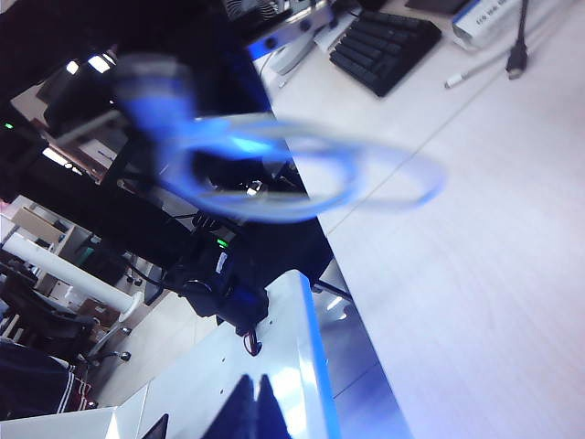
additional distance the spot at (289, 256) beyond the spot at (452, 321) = 97.8cm.
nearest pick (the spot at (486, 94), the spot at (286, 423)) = The spot at (286, 423).
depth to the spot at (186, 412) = 56.6cm.
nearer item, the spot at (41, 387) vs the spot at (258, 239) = The spot at (258, 239).
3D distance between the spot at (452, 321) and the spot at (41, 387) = 251.0cm.
